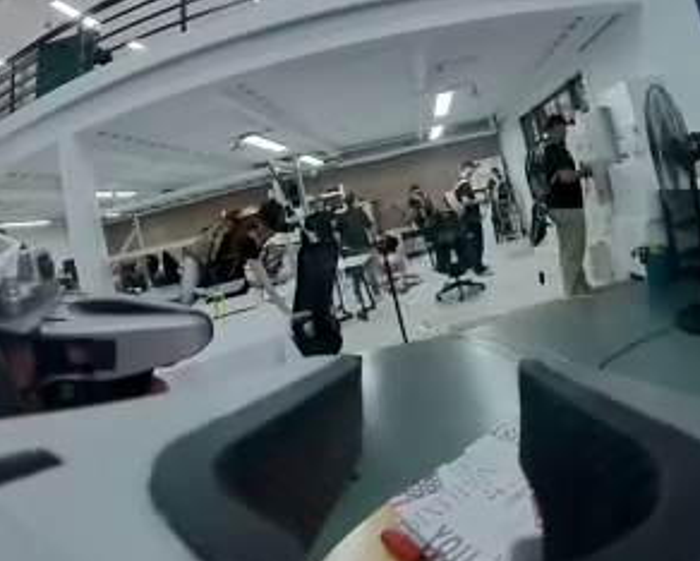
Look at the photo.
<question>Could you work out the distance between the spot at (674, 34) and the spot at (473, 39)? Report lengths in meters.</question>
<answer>1.94 m</answer>
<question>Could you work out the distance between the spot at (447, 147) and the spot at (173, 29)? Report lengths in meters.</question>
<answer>3.49 m</answer>
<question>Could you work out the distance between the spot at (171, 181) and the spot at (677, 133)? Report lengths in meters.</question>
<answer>5.77 m</answer>
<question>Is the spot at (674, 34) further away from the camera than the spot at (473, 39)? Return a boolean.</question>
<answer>False</answer>
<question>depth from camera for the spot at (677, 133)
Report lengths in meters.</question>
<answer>1.31 m</answer>
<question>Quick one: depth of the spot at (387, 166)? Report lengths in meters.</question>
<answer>4.76 m</answer>
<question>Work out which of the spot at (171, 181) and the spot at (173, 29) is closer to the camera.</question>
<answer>The spot at (173, 29)</answer>
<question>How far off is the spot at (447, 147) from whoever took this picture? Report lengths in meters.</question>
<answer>4.50 m</answer>
